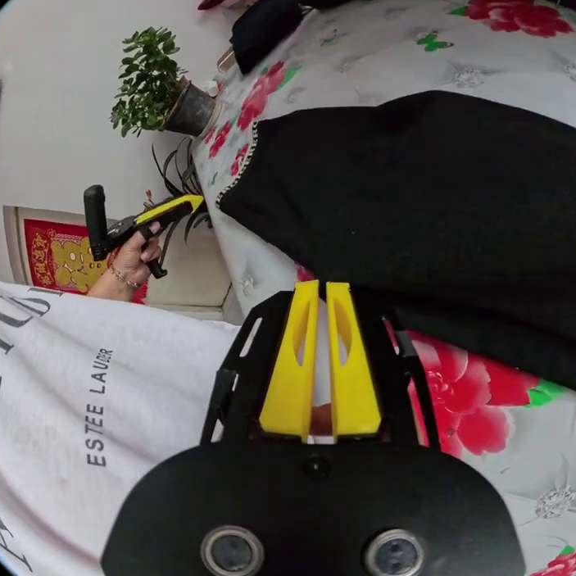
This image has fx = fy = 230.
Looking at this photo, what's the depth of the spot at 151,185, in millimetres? 1191
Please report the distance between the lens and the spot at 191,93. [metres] 0.761
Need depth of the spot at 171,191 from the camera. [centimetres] 118.6
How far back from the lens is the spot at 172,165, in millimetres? 1158
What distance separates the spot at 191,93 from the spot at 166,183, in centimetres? 53.6
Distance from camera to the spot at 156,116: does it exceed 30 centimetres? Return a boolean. True
